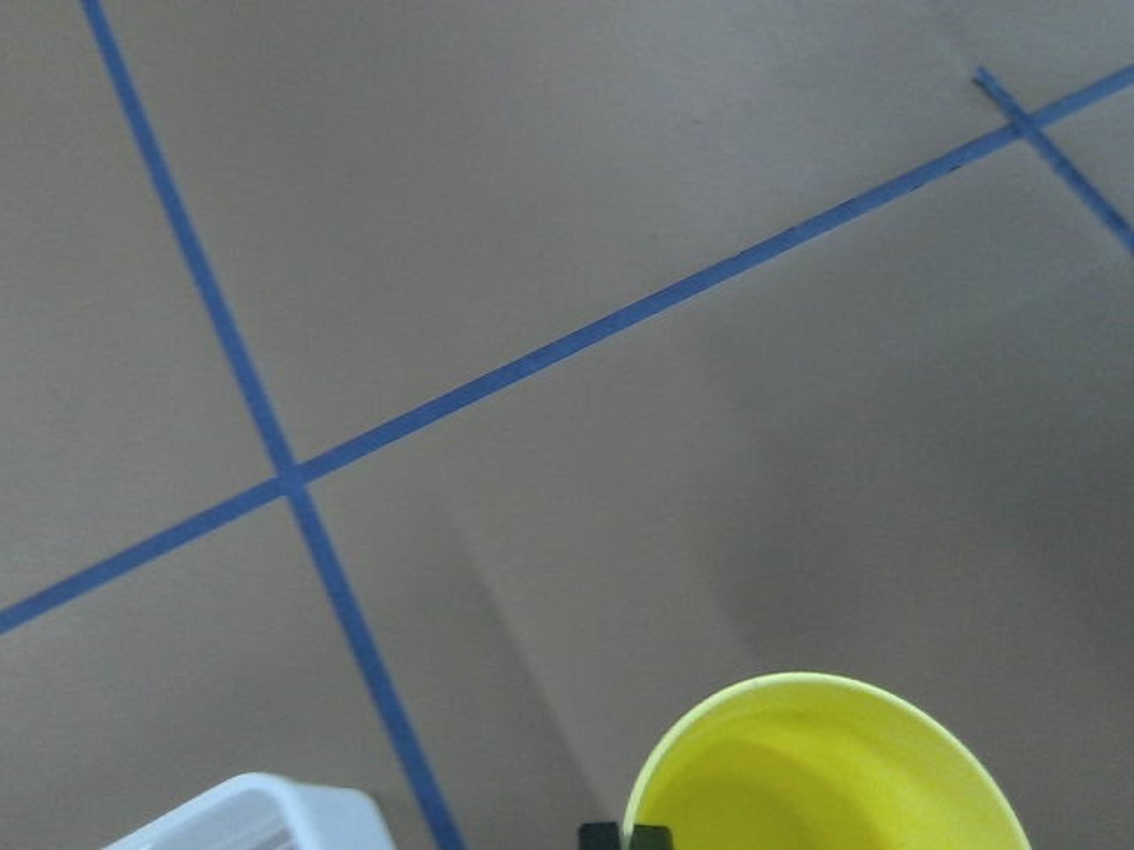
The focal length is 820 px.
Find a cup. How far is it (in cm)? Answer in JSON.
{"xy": [789, 760], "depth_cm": 22.9}
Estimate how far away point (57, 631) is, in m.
0.377
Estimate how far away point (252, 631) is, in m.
0.369
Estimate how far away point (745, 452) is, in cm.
37.2
